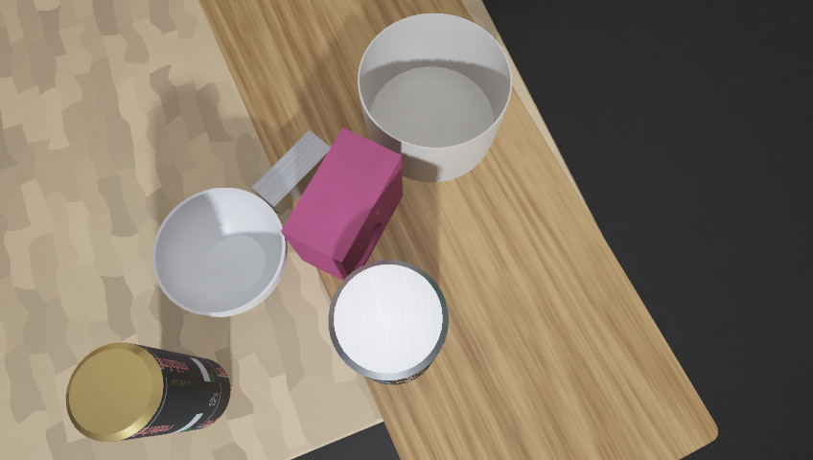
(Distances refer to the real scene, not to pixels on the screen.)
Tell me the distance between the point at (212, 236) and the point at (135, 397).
18.0 centimeters.

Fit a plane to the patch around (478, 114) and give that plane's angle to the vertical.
90 deg.

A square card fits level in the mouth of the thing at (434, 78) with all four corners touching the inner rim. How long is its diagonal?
11.5 centimeters.

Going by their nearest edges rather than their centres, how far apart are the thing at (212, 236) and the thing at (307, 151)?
0.7 centimeters.

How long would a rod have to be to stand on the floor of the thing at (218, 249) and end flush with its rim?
4.4 centimeters.

